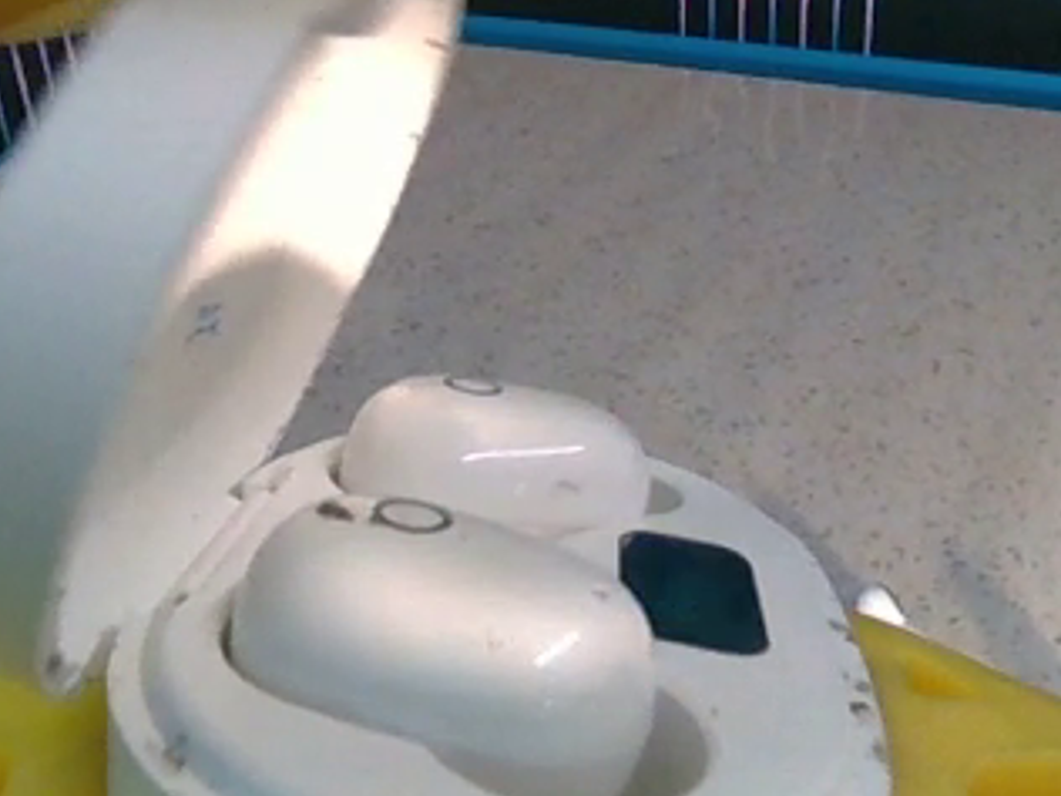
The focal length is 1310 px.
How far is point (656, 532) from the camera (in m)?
0.08
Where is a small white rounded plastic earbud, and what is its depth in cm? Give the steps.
Position in the image: (428, 626)
Opposite edges: (258, 552), (649, 722)
Size in pixels = √((649 − 258)² + (722 − 552)²) = 426 px
Real size ≈ 2.0 cm
Depth = focal length × real size ÷ size in pixels = 1310 × 2.0 ÷ 426 = 6.2 cm
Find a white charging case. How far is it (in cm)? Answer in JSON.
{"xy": [85, 377], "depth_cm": 4.9}
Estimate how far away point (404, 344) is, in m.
0.46
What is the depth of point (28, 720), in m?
0.07
